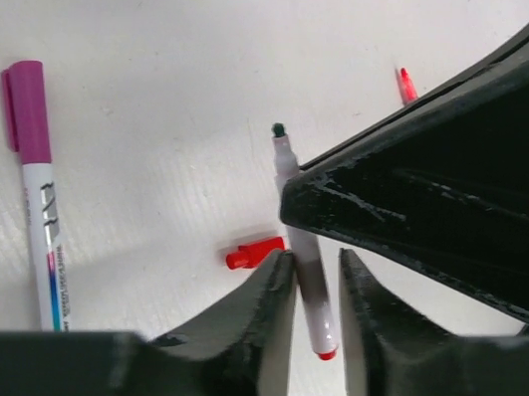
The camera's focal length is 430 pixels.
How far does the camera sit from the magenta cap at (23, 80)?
16.9 centimetres.
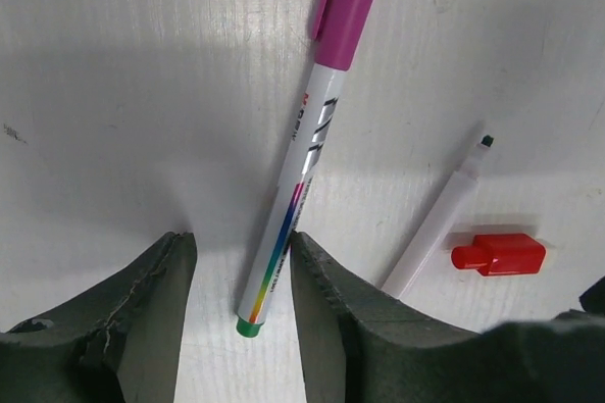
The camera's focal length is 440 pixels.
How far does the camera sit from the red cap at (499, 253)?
16.5 centimetres.
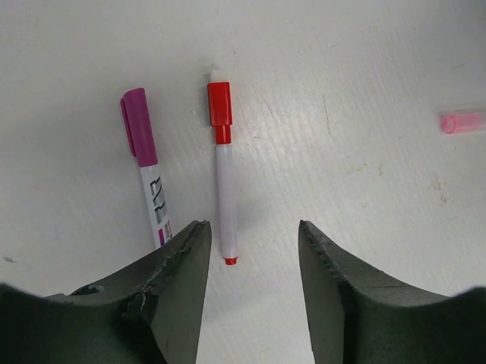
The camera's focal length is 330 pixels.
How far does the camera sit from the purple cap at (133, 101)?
17.4 centimetres.
